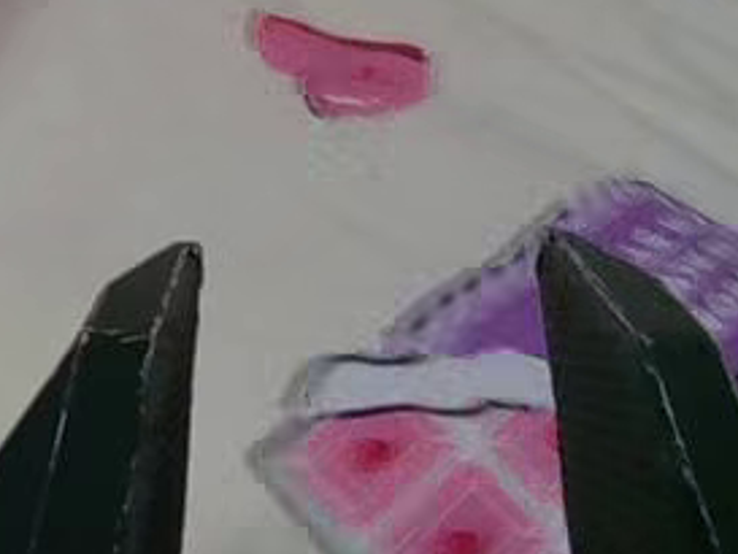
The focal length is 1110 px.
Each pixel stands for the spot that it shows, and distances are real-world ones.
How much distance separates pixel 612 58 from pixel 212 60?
14.9 cm

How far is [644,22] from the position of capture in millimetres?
428

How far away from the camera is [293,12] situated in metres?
0.402

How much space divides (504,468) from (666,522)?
16.8 cm

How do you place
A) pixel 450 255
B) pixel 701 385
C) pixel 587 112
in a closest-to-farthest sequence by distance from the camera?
pixel 701 385 < pixel 450 255 < pixel 587 112

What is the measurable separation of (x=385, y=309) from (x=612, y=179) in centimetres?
10.7

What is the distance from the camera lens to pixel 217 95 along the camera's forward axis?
36.0cm

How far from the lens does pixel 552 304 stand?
0.114 meters

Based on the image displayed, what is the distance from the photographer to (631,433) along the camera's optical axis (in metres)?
0.091

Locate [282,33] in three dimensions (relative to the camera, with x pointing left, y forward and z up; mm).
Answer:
(31, 391, 88)

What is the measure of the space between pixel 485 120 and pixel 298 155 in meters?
0.071

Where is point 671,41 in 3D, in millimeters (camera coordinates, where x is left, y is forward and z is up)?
(-113, 421, 89)

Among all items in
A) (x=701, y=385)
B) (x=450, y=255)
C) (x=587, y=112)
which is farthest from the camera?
(x=587, y=112)

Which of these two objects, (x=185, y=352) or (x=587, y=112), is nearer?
(x=185, y=352)

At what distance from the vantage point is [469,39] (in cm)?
40.7

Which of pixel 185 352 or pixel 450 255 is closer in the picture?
pixel 185 352

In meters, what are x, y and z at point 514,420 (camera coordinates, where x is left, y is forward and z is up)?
(-0.032, 0.258, -0.032)

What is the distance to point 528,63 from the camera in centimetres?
39.7

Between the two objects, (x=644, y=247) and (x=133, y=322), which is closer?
(x=133, y=322)

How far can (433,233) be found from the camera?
320 mm

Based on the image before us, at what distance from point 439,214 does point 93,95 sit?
12.1 centimetres

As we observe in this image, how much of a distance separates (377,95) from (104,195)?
103 mm

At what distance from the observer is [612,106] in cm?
38.4
